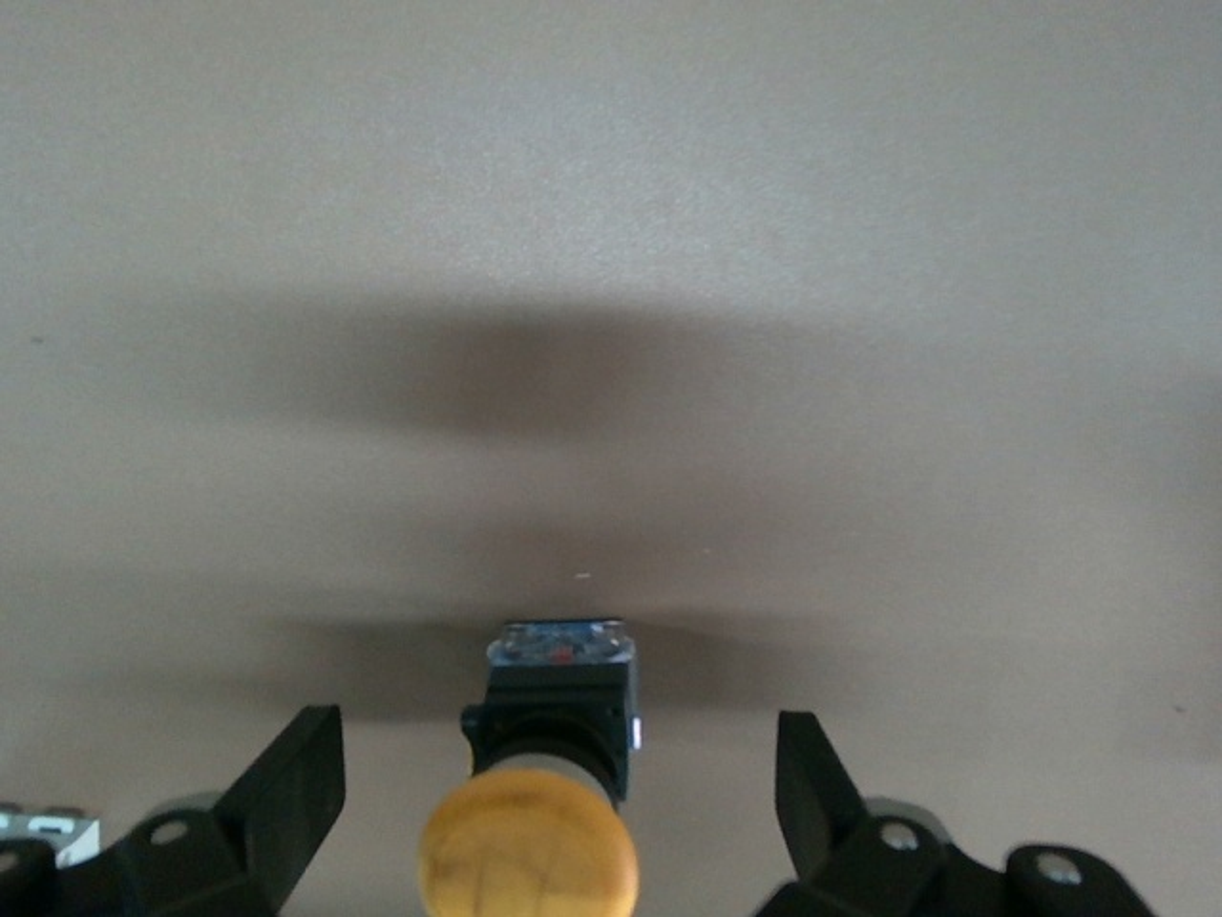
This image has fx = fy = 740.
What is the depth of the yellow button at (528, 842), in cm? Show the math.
Physical span ≈ 3.7 cm
Opposite edges: (421, 842), (632, 842)
Span in the image = 632 − 421 = 211 px
Distance from the camera = focal length × physical span ÷ span in the image = 740 × 3.7 ÷ 211 = 13.0 cm
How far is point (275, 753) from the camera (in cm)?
12.9
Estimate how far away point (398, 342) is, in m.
0.180
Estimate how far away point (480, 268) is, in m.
0.177
